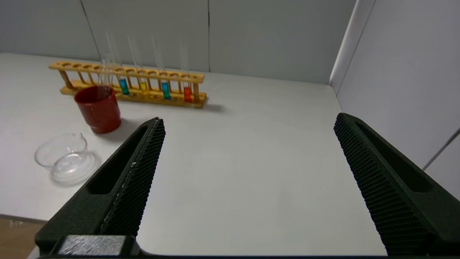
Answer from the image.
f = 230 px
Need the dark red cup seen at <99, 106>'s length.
Roughly 0.111m.
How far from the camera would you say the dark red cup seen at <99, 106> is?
The depth is 0.496m.
